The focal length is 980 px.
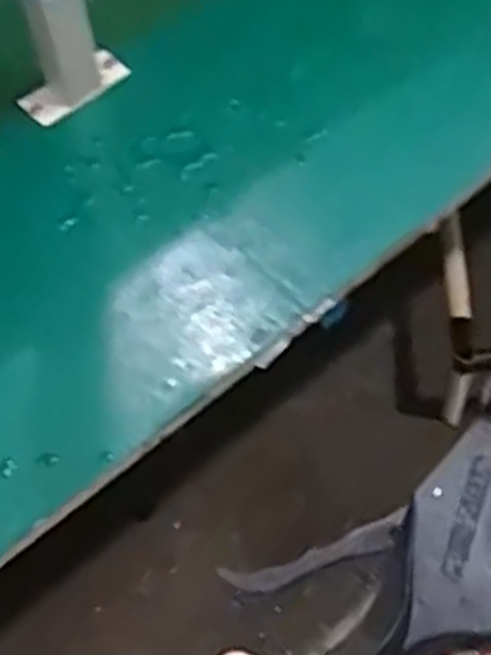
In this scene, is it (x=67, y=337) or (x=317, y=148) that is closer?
(x=67, y=337)

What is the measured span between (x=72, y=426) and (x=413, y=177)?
357 mm

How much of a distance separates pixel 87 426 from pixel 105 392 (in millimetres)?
30

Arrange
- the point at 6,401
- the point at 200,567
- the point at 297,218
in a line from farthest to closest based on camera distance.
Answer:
the point at 200,567 > the point at 297,218 > the point at 6,401

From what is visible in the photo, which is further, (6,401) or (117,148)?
(117,148)

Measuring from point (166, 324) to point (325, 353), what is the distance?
707mm

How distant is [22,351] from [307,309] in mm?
229

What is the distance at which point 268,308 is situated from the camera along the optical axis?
78.2cm

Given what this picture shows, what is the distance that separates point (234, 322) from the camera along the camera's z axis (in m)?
0.773

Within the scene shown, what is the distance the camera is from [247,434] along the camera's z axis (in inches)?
56.67

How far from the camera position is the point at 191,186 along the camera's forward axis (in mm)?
845

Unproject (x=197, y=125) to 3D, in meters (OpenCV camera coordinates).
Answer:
(-0.043, -0.181, 0.881)

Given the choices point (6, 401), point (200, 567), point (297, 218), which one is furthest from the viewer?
point (200, 567)

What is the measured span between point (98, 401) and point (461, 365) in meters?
0.695

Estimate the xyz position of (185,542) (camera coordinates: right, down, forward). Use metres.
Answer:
(-0.087, 0.312, 1.417)

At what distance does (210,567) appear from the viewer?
4.567 ft

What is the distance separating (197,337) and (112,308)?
75 millimetres

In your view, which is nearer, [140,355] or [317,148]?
[140,355]

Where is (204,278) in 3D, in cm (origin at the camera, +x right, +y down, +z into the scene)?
(-3.3, -4.0, 79.4)

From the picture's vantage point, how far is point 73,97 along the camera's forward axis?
2.909 feet

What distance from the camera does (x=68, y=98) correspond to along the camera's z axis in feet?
2.907

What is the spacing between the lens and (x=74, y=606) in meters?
1.382

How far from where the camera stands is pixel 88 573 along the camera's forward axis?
139.0 cm
